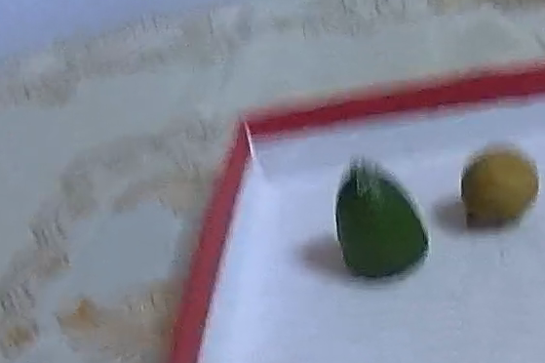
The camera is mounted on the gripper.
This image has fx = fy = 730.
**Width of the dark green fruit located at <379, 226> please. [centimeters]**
2.8 cm

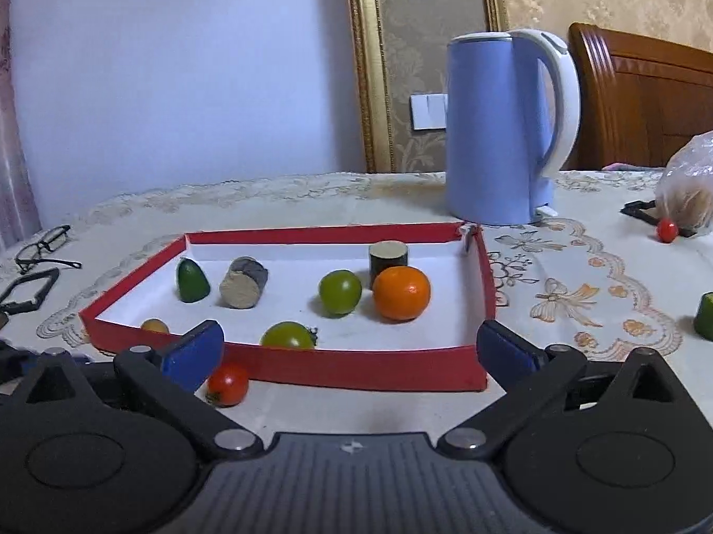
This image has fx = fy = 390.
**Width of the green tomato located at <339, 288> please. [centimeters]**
3.3 cm

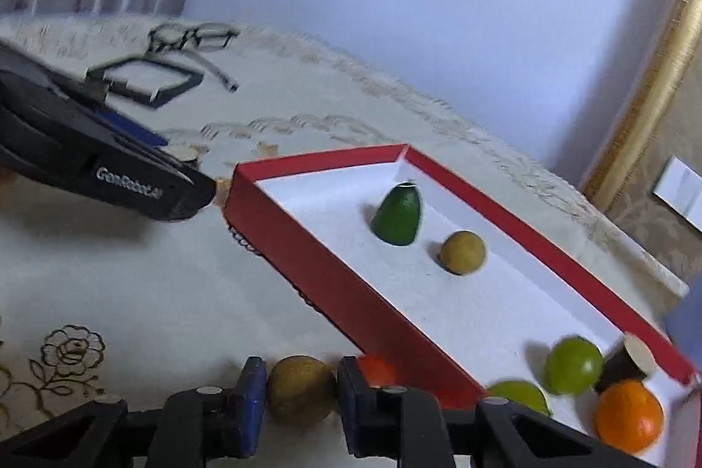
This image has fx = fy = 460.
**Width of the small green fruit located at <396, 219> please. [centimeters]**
2.8 cm

